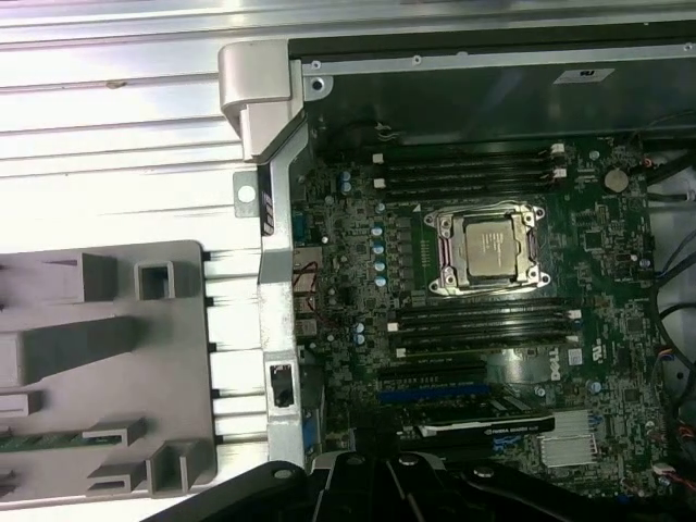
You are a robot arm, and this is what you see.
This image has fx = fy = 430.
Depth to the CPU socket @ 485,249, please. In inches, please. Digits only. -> 13.9
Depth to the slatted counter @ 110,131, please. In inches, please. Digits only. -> 14.8
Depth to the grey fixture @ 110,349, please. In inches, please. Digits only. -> 13.0
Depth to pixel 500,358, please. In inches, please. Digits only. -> 14.1
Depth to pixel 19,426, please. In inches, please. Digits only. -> 14.1
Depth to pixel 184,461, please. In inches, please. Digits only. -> 12.8
